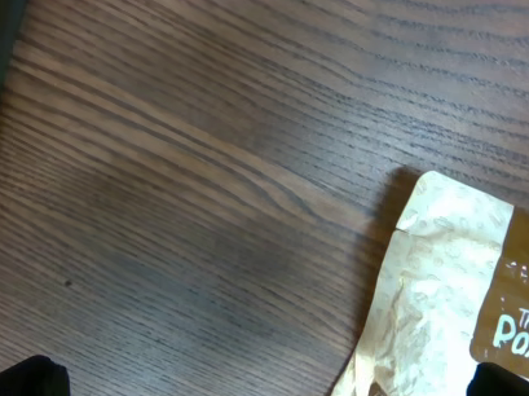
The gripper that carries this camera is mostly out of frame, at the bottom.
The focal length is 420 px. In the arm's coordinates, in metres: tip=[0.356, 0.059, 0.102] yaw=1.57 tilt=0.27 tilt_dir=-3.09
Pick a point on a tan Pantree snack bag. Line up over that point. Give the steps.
Tan Pantree snack bag: pixel (503, 294)
Spot straight below the gripper: (265, 259)
Offset right in the picture ≈ 0.099 m
Offset up in the picture ≈ -0.005 m
Picture right, in the arm's axes = (cos(yaw), sin(yaw)) = (cos(1.57), sin(1.57)) = (0.001, 1.000)
Picture up, in the arm's axes = (-sin(yaw), cos(yaw)) = (-1.000, 0.001)
Move = offset right · picture right + offset up · picture up = 0.099 · (0.001, 1.000) + (-0.005) · (-1.000, 0.001) = (0.005, 0.099) m
New position = tip + move = (0.356, 0.059) + (0.005, 0.099) = (0.361, 0.158) m
Distance to move = √(0.005² + 0.099²) = 0.099 m
Lined up before moving (within 0.02 m)? 0.099 ≥ 0.02, so no
